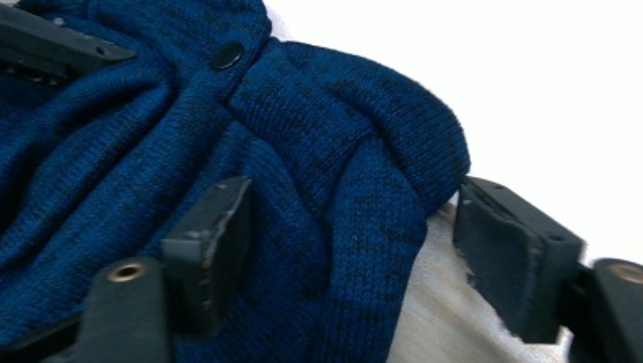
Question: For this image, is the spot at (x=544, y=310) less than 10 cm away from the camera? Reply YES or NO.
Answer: YES

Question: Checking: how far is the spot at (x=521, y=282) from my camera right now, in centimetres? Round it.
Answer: Maybe 7 cm.

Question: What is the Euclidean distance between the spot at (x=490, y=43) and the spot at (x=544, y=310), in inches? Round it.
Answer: Somewhere around 4 in.

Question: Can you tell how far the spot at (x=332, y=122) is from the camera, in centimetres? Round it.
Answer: Roughly 9 cm from the viewpoint.

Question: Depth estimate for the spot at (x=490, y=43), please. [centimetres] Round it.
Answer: That's 13 cm.

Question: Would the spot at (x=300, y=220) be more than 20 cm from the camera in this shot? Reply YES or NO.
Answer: NO

